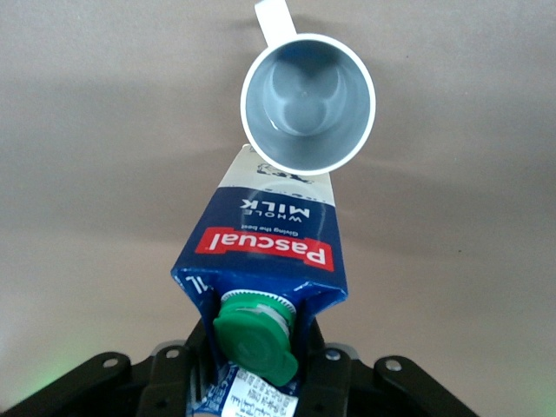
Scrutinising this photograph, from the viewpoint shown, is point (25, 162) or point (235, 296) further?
point (25, 162)

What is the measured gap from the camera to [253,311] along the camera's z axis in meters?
0.11

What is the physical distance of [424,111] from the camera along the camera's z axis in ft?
0.96

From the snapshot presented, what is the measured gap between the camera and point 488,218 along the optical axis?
33.1cm

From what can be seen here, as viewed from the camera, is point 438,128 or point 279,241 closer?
point 279,241

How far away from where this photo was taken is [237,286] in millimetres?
118

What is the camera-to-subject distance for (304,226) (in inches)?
5.73

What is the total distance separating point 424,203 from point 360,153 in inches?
3.26

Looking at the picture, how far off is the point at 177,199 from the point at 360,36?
0.731 feet

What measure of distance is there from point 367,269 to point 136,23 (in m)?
0.32

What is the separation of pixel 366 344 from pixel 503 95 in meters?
0.30

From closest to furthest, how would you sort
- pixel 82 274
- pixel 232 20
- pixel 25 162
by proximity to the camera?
pixel 232 20, pixel 25 162, pixel 82 274

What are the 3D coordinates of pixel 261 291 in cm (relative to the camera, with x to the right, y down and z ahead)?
(-0.7, 2.8, 11.8)

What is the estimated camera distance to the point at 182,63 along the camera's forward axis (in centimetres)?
28.6

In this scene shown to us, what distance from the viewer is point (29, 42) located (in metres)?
0.28

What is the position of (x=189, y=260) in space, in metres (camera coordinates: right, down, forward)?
(-0.033, 0.017, 0.122)

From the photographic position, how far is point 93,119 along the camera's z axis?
0.31m
